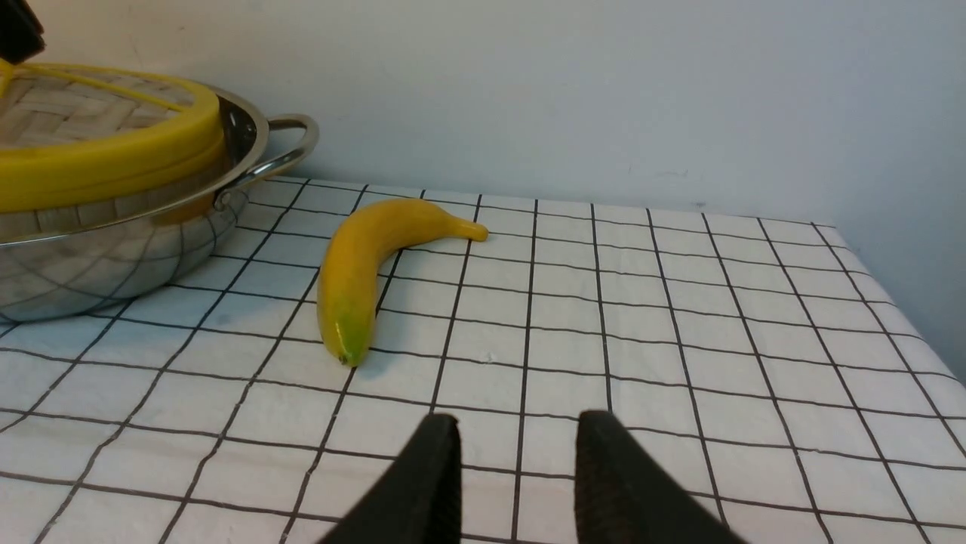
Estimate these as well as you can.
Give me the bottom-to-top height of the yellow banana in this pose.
It stands 3.2 cm high.
